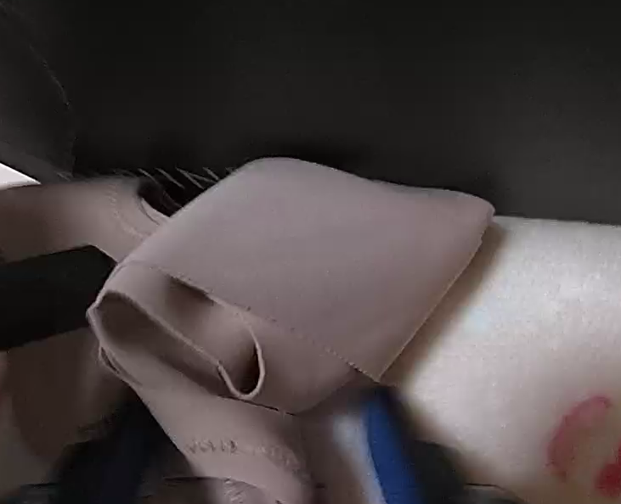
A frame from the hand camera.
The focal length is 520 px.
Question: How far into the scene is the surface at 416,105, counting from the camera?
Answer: 0.082 m

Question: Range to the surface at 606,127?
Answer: 0.073 m

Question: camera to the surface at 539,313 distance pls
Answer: 0.108 m

